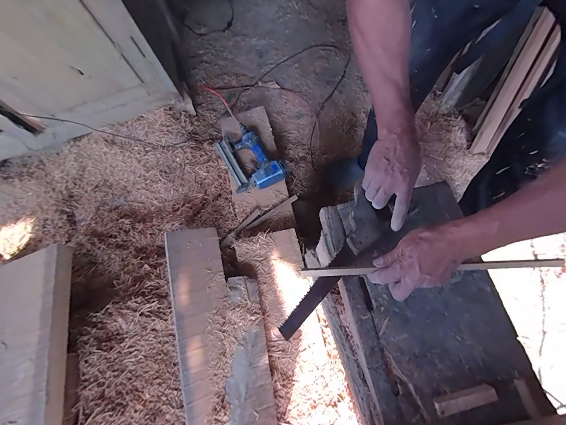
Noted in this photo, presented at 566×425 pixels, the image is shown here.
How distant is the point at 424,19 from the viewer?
483 mm

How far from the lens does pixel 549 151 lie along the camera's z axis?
20.91 inches

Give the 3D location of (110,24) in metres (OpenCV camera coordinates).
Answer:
(-0.443, -0.483, 0.647)

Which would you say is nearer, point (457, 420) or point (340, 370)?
point (457, 420)

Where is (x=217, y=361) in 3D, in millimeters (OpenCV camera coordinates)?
(-151, 340, 573)

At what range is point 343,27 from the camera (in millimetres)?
1304

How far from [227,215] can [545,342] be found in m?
1.19

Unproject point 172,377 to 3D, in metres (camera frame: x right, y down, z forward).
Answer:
(-0.258, 0.386, 0.586)

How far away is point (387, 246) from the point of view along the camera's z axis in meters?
0.46

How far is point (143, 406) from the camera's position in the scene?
1.774 ft

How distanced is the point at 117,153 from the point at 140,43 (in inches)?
15.95

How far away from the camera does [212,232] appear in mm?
677

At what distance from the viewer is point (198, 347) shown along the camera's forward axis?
1.855 ft

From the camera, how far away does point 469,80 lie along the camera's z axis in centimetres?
102.1

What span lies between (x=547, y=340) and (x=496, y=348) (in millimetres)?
797

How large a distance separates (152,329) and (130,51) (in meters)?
0.77

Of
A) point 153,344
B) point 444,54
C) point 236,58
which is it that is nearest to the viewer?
point 444,54

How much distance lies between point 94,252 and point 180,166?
1.240 feet

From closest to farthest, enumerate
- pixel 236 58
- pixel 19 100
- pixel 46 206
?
pixel 19 100, pixel 46 206, pixel 236 58

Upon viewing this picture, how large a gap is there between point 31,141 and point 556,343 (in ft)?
6.80

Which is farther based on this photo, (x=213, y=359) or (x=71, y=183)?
(x=71, y=183)

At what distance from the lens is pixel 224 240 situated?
750mm
